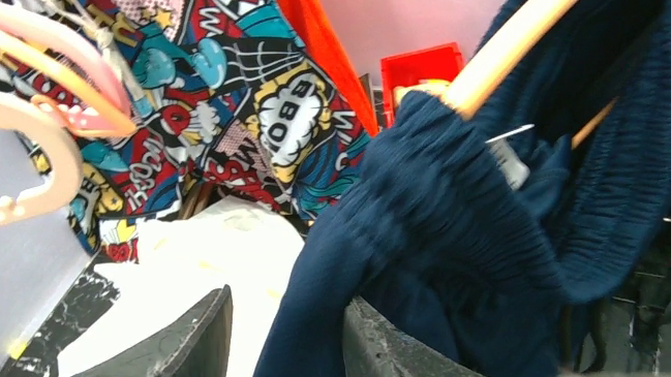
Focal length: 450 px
Operator: Robot, how far are your fingertips from the navy cloth near (467, 255)? I need it in centimetres. Leave out the unit.
Robot: 6.2
